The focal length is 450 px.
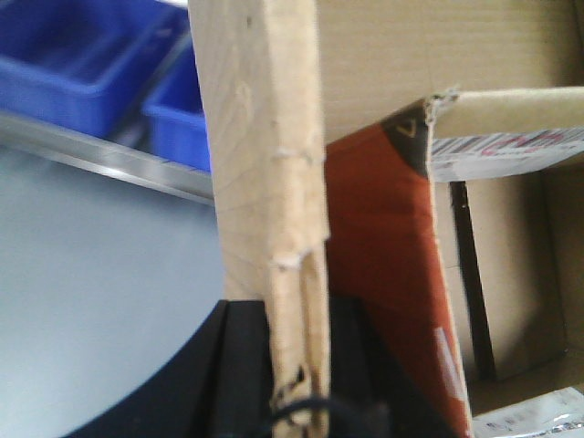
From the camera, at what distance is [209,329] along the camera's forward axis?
0.090 metres

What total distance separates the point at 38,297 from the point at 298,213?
1.174 meters

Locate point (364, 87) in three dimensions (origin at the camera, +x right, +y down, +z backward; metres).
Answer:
(0.050, -0.068, -0.275)

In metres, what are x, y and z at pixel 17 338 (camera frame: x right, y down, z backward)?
(-0.632, 0.336, -1.082)

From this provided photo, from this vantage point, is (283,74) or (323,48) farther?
(323,48)

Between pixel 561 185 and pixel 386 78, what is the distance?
0.138 metres

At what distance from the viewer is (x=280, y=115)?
0.255 ft

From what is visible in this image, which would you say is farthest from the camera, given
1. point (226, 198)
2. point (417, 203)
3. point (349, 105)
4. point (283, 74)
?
point (349, 105)

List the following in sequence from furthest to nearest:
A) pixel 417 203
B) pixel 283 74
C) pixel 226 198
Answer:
pixel 226 198 → pixel 417 203 → pixel 283 74

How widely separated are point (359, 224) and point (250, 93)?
5.5cm

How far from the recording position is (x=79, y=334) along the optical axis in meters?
1.064

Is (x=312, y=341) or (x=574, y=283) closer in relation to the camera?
(x=312, y=341)

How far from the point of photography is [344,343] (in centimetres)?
8.4

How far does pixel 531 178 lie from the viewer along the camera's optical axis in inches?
11.79

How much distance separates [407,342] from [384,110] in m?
0.180

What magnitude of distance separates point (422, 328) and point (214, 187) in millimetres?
113

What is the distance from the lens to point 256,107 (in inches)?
3.62

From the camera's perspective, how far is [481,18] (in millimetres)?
300

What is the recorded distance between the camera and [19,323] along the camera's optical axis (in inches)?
42.47

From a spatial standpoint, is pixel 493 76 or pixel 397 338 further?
pixel 493 76

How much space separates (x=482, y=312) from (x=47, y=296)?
1.054m

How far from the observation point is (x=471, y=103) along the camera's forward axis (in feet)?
0.396

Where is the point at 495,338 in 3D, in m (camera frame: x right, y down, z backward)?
(0.135, 0.089, -0.287)
